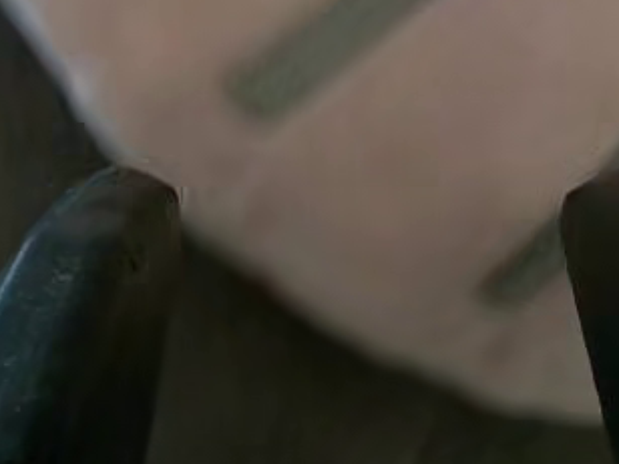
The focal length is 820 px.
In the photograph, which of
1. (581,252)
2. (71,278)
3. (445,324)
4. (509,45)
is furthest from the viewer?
(445,324)

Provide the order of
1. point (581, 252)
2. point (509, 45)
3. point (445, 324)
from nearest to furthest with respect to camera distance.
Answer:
1. point (581, 252)
2. point (509, 45)
3. point (445, 324)

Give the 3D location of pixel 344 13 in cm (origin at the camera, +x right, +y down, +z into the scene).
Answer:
(0.5, -3.1, 11.0)

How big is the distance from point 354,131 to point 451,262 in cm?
2.7

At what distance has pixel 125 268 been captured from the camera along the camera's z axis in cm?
7.3

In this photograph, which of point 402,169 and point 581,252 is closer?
point 581,252

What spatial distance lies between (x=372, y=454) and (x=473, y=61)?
0.144m

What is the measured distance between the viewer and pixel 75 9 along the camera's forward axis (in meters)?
0.112

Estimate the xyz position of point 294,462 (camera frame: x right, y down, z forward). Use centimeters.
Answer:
(-0.4, 5.8, 21.3)

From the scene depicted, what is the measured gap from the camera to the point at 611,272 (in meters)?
0.084

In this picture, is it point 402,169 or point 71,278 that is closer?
point 71,278

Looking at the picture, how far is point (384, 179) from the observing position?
0.401 feet

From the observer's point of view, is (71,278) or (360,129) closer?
(71,278)

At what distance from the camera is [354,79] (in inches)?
4.52

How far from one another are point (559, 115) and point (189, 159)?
56 millimetres

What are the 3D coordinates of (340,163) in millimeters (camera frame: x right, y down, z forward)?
(4, -11, 121)

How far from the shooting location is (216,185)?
12.7cm

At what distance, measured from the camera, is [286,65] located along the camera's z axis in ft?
0.372

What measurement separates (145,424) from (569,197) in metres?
0.055

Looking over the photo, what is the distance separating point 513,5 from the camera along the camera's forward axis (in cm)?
11.2

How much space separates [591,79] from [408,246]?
3.8cm

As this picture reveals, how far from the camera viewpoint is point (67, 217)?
0.079 metres

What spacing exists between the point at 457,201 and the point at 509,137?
0.49 inches
